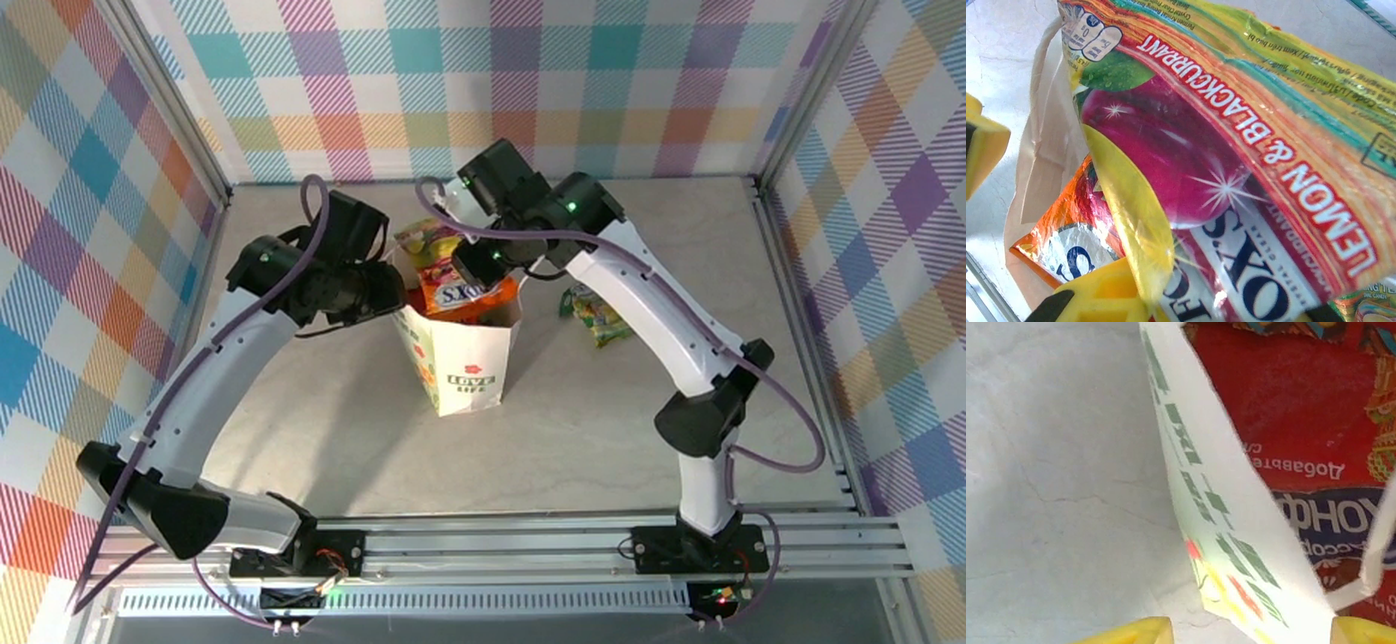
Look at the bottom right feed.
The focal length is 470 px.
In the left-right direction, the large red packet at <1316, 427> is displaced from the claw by 0.03 metres to the right.
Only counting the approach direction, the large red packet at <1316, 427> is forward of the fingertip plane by 0.11 metres.
